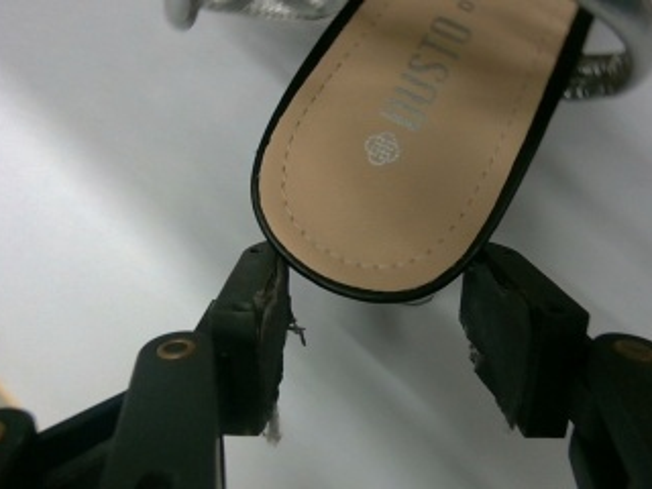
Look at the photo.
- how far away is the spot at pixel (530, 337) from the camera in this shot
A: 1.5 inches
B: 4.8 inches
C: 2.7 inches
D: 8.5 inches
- C
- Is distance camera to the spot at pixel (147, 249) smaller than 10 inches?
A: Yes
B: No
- A
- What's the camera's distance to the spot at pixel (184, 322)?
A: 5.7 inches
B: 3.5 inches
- A
